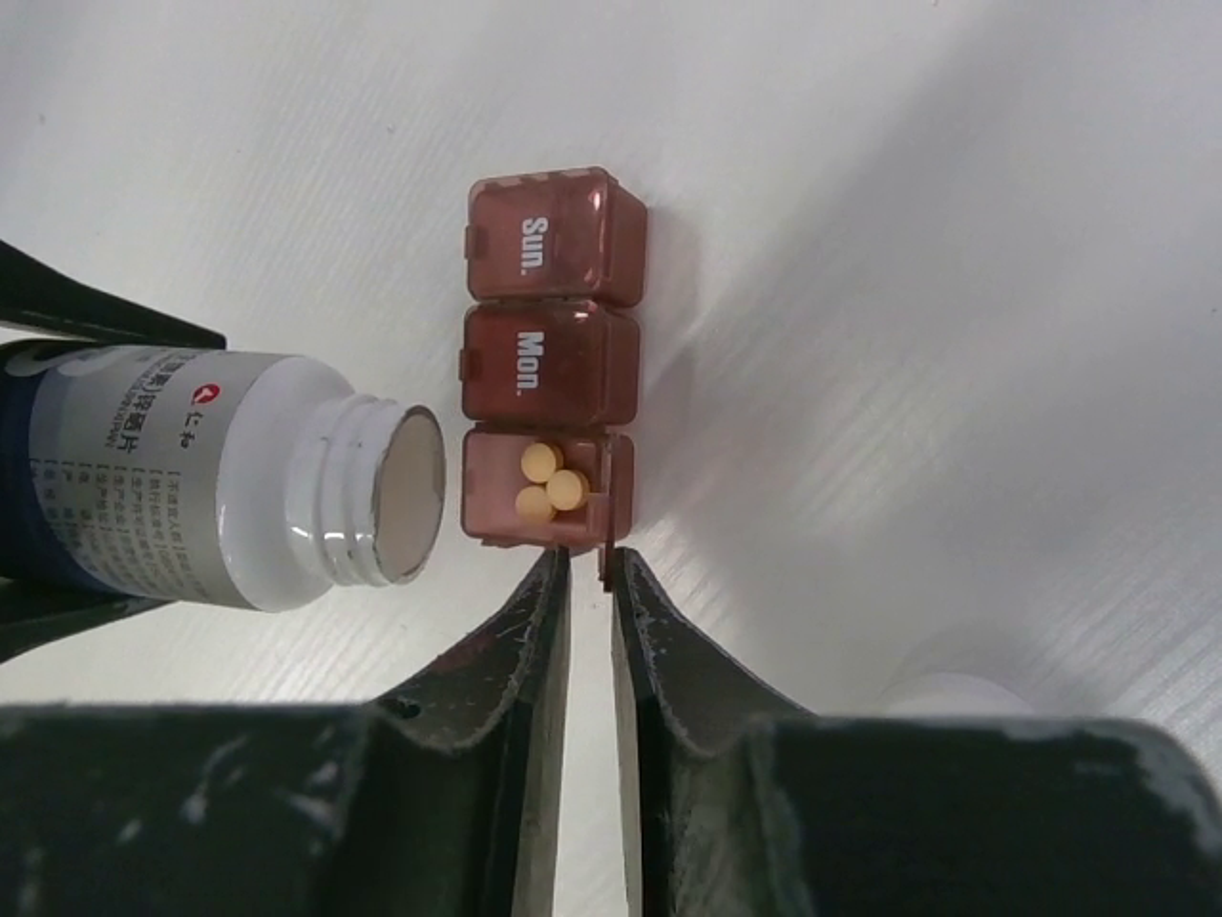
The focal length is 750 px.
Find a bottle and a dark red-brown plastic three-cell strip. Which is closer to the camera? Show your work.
Bottle: pixel (172, 472), depth: about 12.5 cm
Dark red-brown plastic three-cell strip: pixel (548, 363), depth: about 17.0 cm
Depths: 12.5 < 17.0
Closer to the camera: bottle
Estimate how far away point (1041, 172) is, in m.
0.145
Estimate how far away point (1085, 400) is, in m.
0.143
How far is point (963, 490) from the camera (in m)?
0.153
